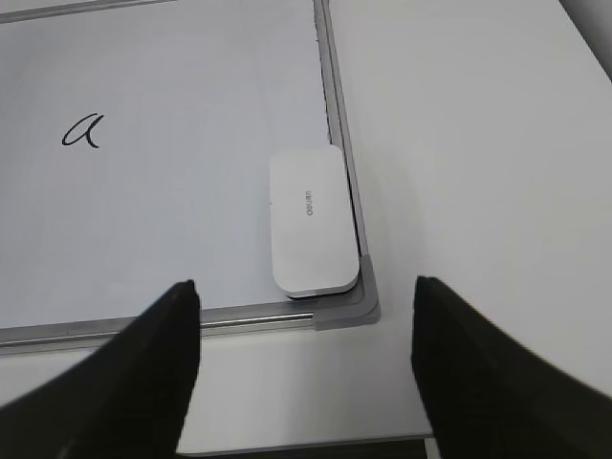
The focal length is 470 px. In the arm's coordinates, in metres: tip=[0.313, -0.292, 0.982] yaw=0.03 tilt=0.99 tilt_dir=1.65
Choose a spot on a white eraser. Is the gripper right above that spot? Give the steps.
White eraser: at (311, 218)
Going straight down, the gripper lands at: (323, 429)
Error right in the picture ≈ -0.003 m
Error up in the picture ≈ 0.142 m
Picture right, in the arm's axes = (cos(yaw), sin(yaw)) = (cos(0.03), sin(0.03)) = (1.000, 0.030)
Picture up, in the arm's axes = (-sin(yaw), cos(yaw)) = (-0.030, 1.000)
Move = error right · picture right + error up · picture up = -0.003 · (1.000, 0.030) + 0.142 · (-0.030, 1.000) = (-0.007, 0.142) m
New position = tip + move = (0.313, -0.292) + (-0.007, 0.142) = (0.306, -0.150) m
Distance to move = √((-0.007)² + 0.142²) = 0.142 m
Lined up (within 0.02 m)? 0.142 ≥ 0.02, so no
